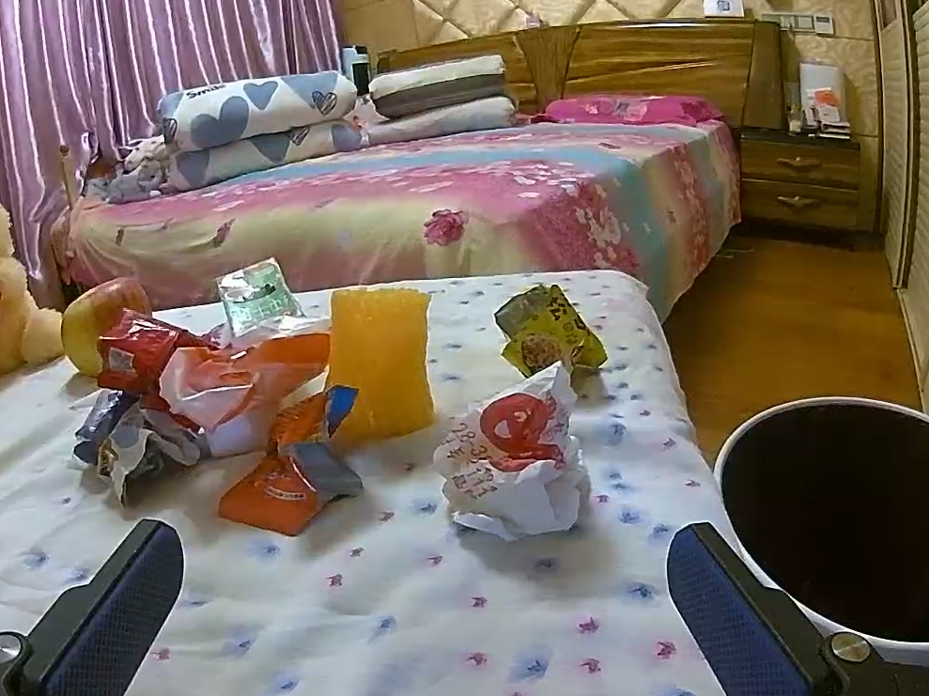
For the black liner to be deleted by the crop, which half of the frame should be trimmed off, right or left? Right
If the yellow-green packet at [548, 329] is towed to the left on screen, is it being pulled toward the black liner? No
Which image direction, right or left, takes a centred tool toward the orange wrapper? Left
Sweeping the orange wrapper farther from the yellow-green packet at [548, 329]: fingers go on which side of the orange wrapper, left or right, in the camera view? Right
